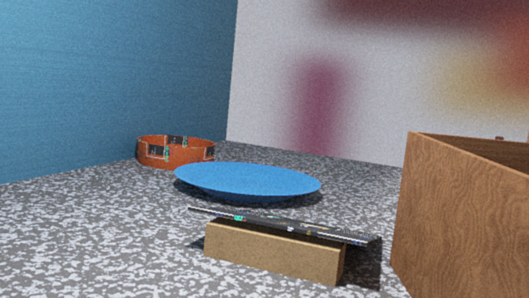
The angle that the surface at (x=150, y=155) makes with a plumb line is 4 degrees.
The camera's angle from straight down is 81 degrees.
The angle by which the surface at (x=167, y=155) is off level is 87 degrees.
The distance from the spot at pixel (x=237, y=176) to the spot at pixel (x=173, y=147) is 121 mm.
